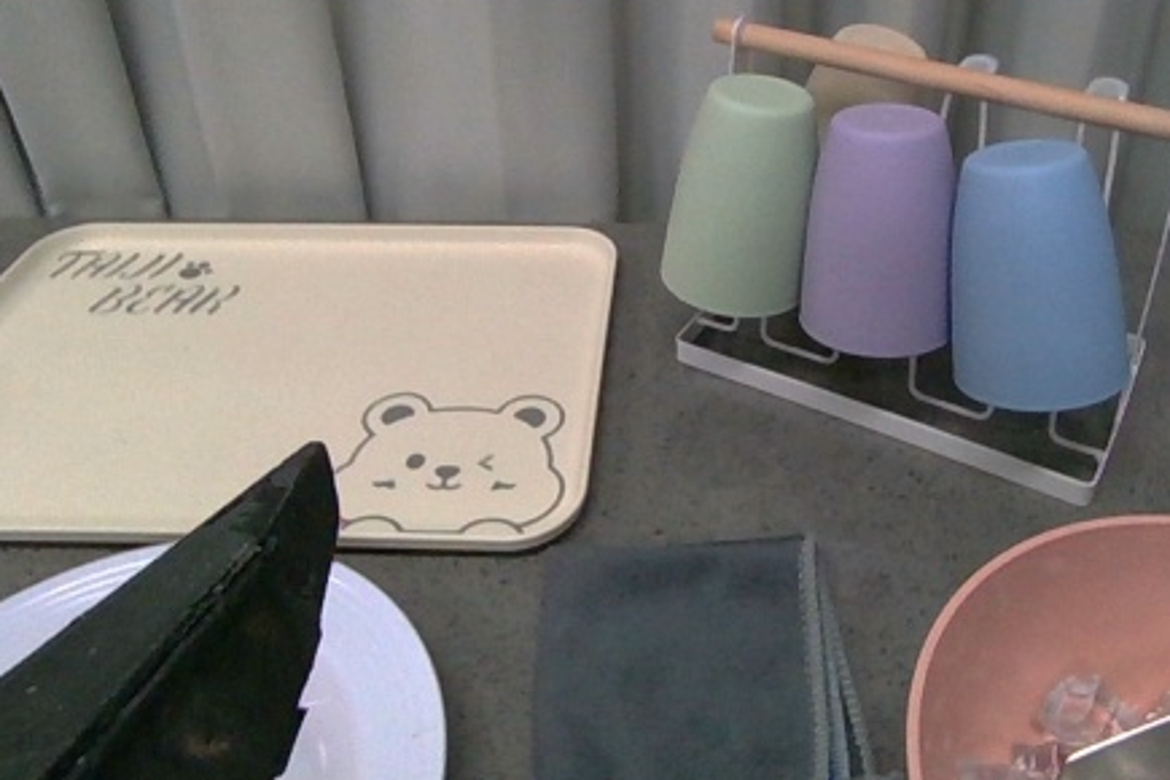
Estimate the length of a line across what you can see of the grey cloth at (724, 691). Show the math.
Real size ≈ 12.3 cm
Edges: (535, 699), (852, 686)
Size in pixels = √((852 − 535)² + (699 − 686)²) = 317 px
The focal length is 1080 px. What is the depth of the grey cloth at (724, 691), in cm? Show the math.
Depth = focal length × real size ÷ size in pixels = 1080 × 12.3 ÷ 317 = 41.9 cm
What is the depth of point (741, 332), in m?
0.616
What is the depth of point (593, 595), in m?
0.454
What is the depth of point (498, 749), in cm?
40.2
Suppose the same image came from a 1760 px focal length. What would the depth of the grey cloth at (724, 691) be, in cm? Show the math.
Depth = focal length × real size ÷ size in pixels = 1760 × 12.3 ÷ 317 = 68.3 cm
